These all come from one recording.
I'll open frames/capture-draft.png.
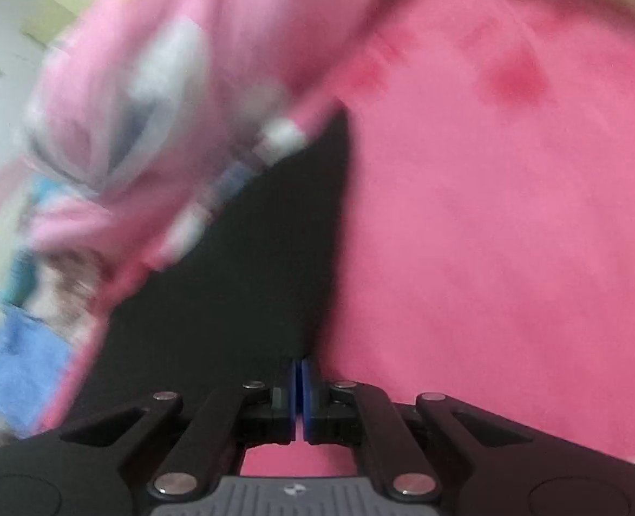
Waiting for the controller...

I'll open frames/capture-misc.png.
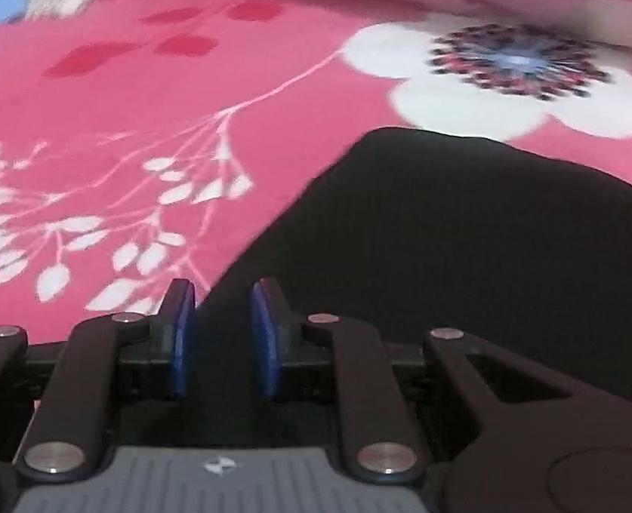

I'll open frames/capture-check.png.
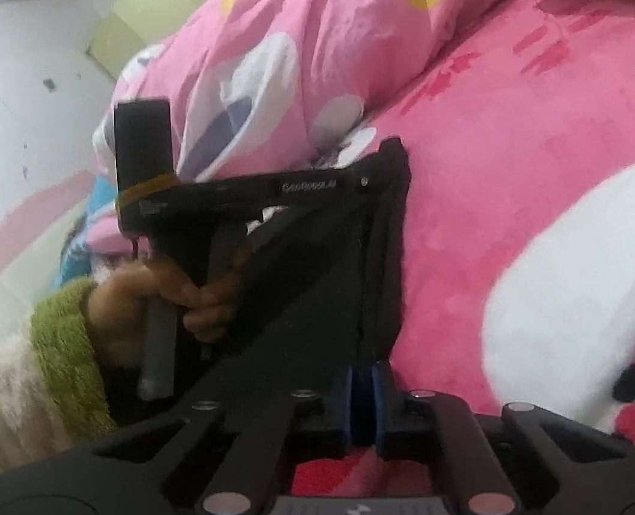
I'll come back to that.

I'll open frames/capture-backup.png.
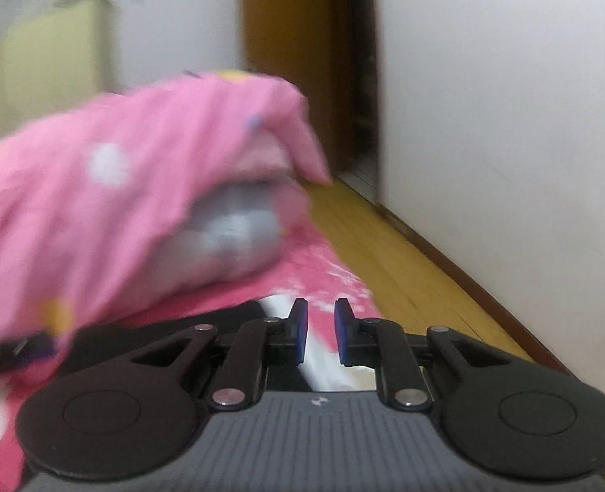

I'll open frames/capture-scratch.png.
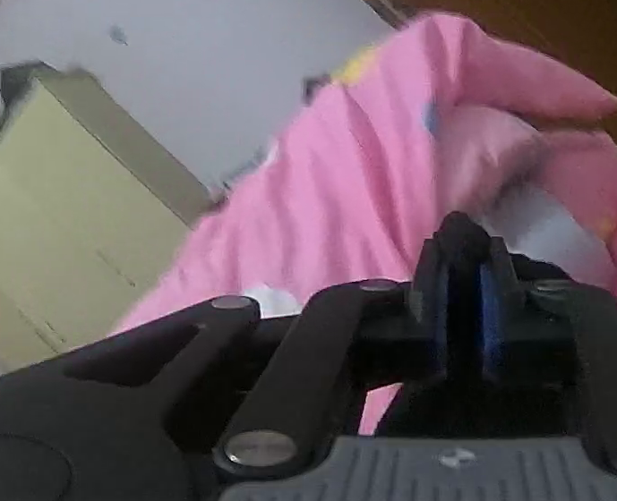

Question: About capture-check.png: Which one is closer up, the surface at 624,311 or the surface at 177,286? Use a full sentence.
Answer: Depth-wise, of the surface at 624,311 and the surface at 177,286, the nearer is the surface at 624,311.

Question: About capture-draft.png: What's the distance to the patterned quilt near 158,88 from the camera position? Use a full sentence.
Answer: The patterned quilt near 158,88 has a depth from the camera of 42.2 centimeters.

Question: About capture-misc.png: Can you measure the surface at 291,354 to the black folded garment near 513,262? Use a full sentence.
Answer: The direct distance between the surface at 291,354 and the black folded garment near 513,262 works out to 15.3 centimeters.

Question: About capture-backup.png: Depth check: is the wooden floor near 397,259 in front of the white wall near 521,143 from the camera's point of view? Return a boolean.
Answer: False

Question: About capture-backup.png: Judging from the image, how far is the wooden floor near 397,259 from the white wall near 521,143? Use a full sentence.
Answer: distance from the wooden floor near 397,259 to the white wall near 521,143 is roughly 86.0 centimeters

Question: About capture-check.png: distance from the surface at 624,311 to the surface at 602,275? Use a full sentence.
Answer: Measured in 3D, the distance from the surface at 624,311 to the surface at 602,275 is 1.7 centimeters.

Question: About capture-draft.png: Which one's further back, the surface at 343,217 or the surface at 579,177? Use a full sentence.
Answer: From the camera's viewpoint, the farther of the surface at 343,217 and the surface at 579,177 is the surface at 343,217.

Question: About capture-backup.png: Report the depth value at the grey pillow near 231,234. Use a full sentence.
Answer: From where the picture was taken, the grey pillow near 231,234 is about 46.5 centimeters away.

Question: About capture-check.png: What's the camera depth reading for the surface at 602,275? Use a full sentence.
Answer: The surface at 602,275 lies at roughly 11.7 centimeters from the camera.

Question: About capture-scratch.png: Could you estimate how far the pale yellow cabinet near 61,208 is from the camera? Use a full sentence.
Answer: The range from the camera to the pale yellow cabinet near 61,208 is 235.0 centimeters.

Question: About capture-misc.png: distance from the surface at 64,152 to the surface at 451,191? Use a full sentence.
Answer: The distance separating the surface at 64,152 and the surface at 451,191 is roughly 22.1 centimeters.

